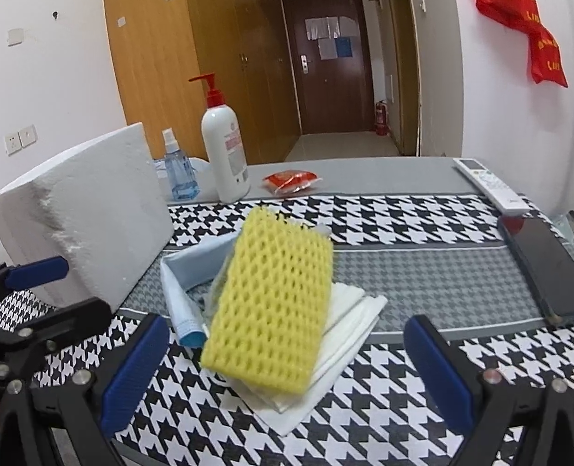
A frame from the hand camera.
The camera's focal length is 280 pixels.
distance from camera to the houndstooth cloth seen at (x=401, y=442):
0.122 m
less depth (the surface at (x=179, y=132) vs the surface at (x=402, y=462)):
the surface at (x=402, y=462)
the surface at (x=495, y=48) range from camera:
0.788 m
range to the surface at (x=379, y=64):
3.065 m
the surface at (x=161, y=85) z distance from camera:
1.317 m
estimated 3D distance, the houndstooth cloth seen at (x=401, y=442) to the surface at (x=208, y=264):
0.222 m
